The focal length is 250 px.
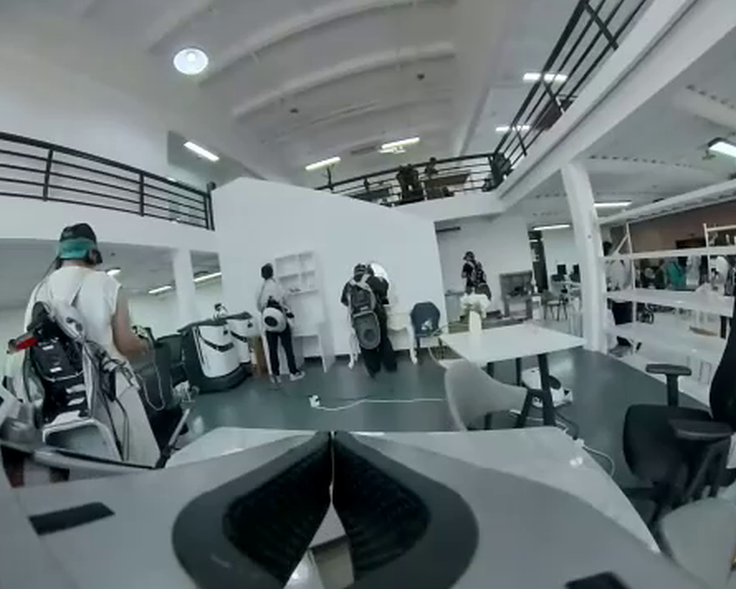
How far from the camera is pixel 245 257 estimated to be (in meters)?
4.213

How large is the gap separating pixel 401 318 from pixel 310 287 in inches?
60.89

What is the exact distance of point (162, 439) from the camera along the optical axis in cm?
116.5

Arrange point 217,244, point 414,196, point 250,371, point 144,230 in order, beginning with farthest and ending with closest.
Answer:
1. point 414,196
2. point 217,244
3. point 250,371
4. point 144,230

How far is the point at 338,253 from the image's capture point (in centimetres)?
401.0

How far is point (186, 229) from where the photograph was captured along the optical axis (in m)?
3.601

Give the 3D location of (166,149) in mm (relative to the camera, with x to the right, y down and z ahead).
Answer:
(-3793, -2923, 3565)

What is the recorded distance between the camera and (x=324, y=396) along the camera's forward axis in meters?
2.760

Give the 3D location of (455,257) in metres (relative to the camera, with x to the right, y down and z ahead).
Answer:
(2.189, -0.931, 6.156)

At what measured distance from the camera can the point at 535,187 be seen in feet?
12.095

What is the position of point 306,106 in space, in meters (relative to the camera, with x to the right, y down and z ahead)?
(-1.485, -5.061, 5.724)

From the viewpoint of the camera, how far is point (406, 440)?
0.654m

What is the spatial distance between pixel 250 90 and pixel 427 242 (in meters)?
5.596

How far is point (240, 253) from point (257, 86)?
429.2cm

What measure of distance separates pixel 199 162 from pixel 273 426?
725.0 cm

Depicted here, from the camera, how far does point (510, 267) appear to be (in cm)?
604.5

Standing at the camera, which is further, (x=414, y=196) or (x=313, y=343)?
(x=414, y=196)

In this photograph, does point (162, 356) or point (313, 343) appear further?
point (313, 343)

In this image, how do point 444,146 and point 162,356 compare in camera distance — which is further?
point 444,146

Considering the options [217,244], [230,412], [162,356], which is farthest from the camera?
[217,244]

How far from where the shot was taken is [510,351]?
1.229 metres

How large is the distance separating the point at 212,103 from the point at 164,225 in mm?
3925

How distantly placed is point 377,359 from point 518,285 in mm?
4733
